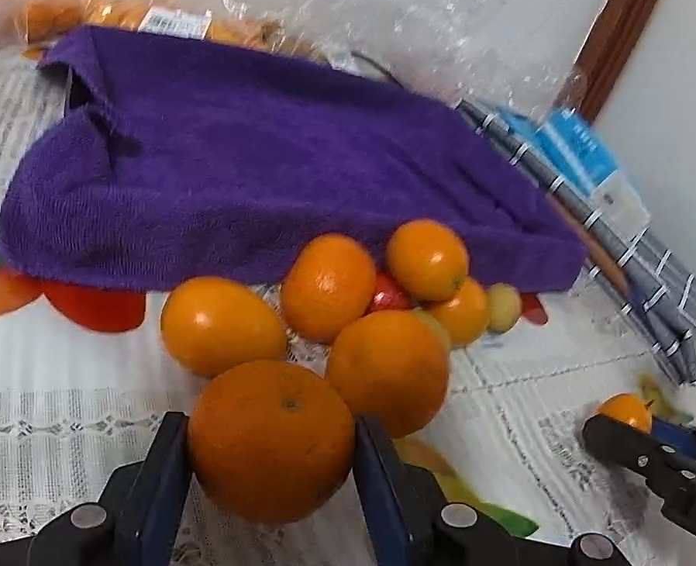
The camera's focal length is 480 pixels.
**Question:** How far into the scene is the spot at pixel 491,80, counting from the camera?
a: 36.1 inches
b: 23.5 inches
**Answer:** b

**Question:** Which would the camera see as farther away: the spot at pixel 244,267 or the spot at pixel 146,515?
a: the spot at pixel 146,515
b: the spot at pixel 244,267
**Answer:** b

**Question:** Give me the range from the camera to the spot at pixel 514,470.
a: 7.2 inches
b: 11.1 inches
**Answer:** a

